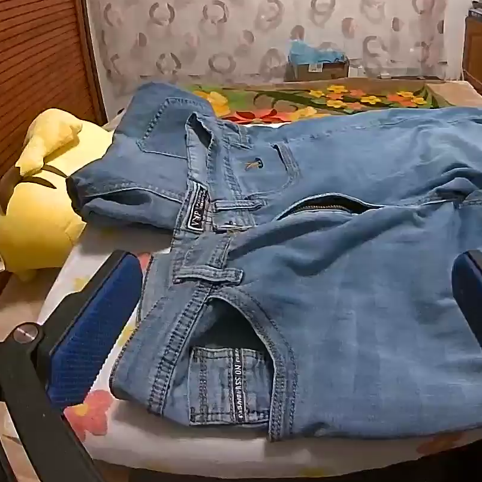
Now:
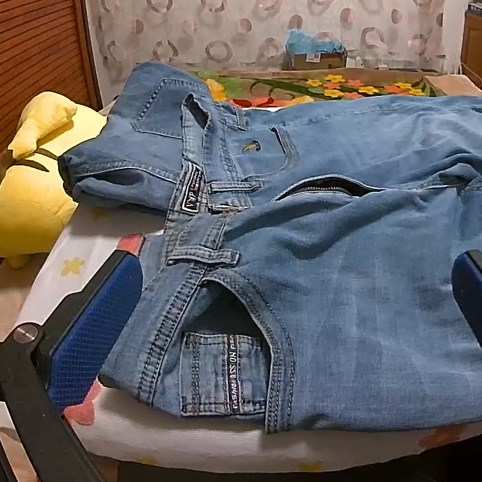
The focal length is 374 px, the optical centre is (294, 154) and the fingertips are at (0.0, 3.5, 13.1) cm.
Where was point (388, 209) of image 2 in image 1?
[387, 225]
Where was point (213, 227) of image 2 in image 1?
[217, 247]
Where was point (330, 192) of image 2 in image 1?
[330, 211]
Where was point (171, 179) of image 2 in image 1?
[177, 199]
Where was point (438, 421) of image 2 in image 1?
[434, 429]
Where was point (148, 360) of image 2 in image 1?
[158, 374]
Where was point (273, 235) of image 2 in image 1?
[276, 253]
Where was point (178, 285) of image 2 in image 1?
[185, 303]
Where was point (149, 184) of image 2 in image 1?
[155, 204]
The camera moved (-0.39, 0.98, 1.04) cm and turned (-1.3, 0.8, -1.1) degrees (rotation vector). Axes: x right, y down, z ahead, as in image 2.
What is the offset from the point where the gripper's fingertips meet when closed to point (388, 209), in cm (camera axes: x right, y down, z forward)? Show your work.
Same point in image 1: (387, 225)
Lens distortion: small
With the camera's turn undone = (387, 225) rotated by (1.3, -0.8, 1.1) degrees = (380, 218)
Parallax in y = 218 - 209 = 9 px, too small to triangulate
Estimated depth ~ 29.7 cm
Right of the camera ~ 7.7 cm
Down from the camera ~ 4.5 cm
From the fingertips = (right, down, depth) - fingertips = (7.7, 4.5, 29.7) - (0.0, 3.5, 13.1) = (7.7, 1.0, 16.6) cm
Between the fingers? no
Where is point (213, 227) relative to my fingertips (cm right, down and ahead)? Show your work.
Same point in image 1: (217, 247)
Lens distortion: too large to triangulate
Estimated depth ~ 26.0 cm
Right of the camera ~ -5.9 cm
Down from the camera ~ 5.2 cm
From the fingertips = (right, down, depth) - fingertips = (-5.9, 5.2, 26.0) - (0.0, 3.5, 13.1) = (-5.9, 1.7, 12.9) cm
Between the fingers? no
